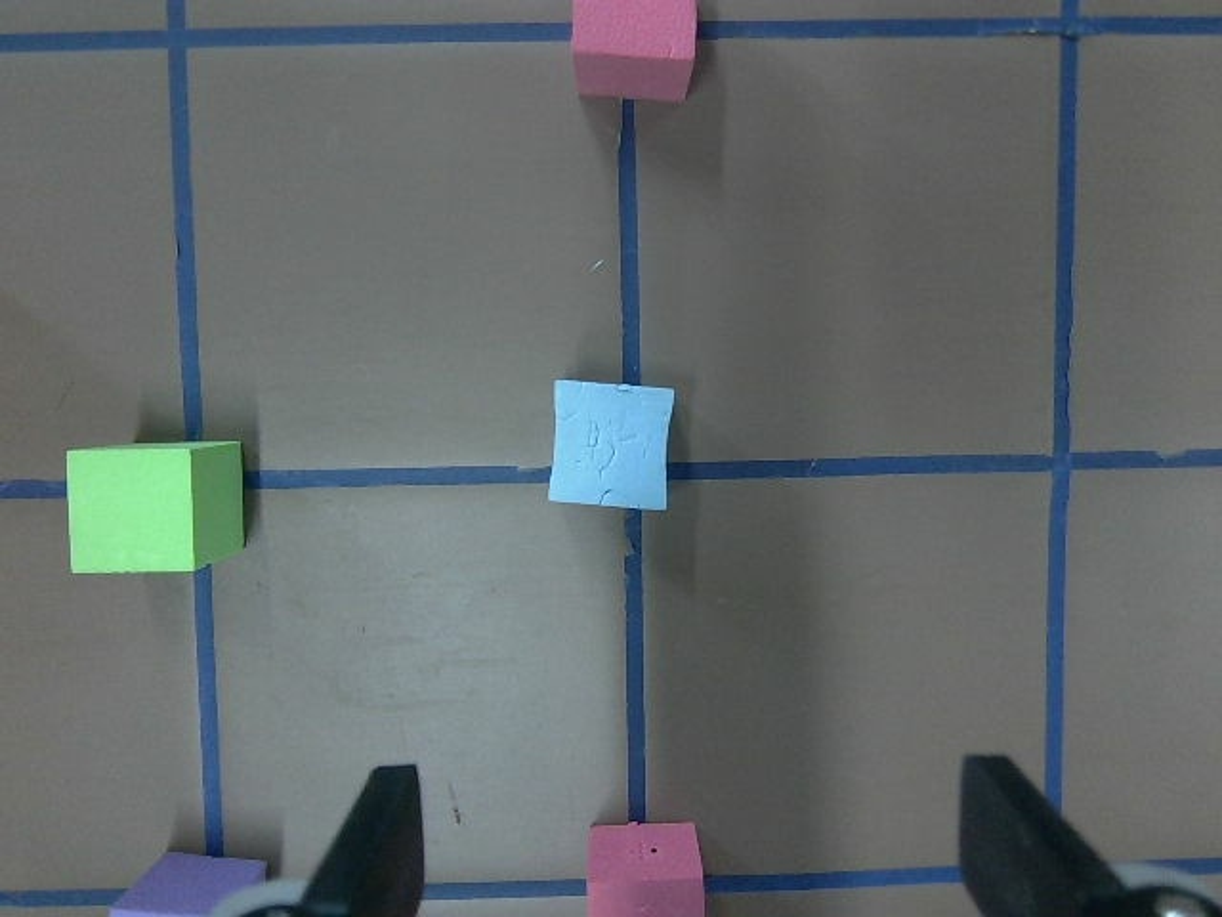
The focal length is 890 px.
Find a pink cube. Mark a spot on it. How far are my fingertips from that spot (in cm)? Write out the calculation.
Where the fingertips would meet: at (684, 779), depth ≈ 16.0 cm
Pink cube: at (634, 46), depth ≈ 43.3 cm
Forward = object depth - fingertip depth = 43.3 - 16.0 = 27.3 cm
Right of the fingertips ≈ -0.3 cm
Down from the fingertips ≈ -26.1 cm
Total distance = sqrt(forward^2 + right^2 + down^2) = sqrt(27.3^2 + (-0.3)^2 + (-26.1)^2) = 37.8 cm
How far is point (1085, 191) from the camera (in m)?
0.49
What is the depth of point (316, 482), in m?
0.49
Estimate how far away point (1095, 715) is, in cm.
50.7
